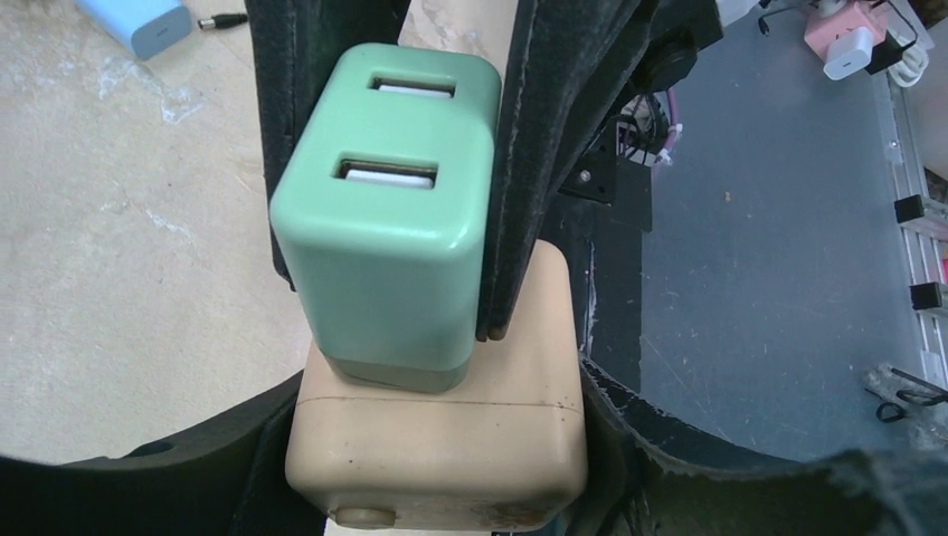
Up or down: where is the beige socket block at (x=447, y=441) in the image relative to the green USB charger plug? down
Relative to the beige socket block at (x=447, y=441), is the green USB charger plug farther from or closer to the camera? closer
if the fingers only open to 1 cm, is the green USB charger plug too wide for them? Return a boolean. true
